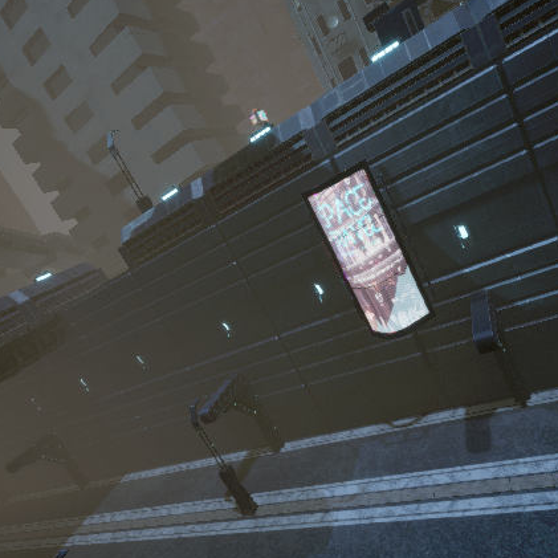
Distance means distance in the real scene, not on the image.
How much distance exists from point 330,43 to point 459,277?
19.1 metres

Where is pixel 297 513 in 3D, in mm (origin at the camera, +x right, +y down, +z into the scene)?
(776, 9807, 16928)

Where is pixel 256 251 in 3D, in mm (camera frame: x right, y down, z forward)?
(-999, -1152, 19055)

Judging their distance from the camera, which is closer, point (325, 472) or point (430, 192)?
point (430, 192)

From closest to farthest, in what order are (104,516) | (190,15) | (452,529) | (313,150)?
1. (452,529)
2. (313,150)
3. (104,516)
4. (190,15)

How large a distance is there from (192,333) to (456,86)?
15955 mm

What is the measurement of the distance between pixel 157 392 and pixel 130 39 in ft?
85.4

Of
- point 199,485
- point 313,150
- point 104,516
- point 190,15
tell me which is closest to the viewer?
point 313,150

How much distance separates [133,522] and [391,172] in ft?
72.9

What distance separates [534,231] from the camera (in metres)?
15.0

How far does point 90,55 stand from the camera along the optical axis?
34535 millimetres

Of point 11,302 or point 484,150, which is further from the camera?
point 11,302

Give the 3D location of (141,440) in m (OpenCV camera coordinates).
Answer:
(-8.98, 10.64, 26.93)

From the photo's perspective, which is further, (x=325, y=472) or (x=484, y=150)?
(x=325, y=472)

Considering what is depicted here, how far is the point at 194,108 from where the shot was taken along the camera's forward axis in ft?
119

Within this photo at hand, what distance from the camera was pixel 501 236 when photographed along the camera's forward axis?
15.4 meters

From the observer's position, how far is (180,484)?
23910 millimetres

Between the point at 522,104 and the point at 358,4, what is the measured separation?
17452mm

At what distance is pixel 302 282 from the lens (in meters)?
18.9

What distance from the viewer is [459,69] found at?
1455 centimetres

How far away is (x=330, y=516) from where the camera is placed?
1585 centimetres

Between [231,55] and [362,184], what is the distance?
51449 millimetres

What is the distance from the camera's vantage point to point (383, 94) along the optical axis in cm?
1542
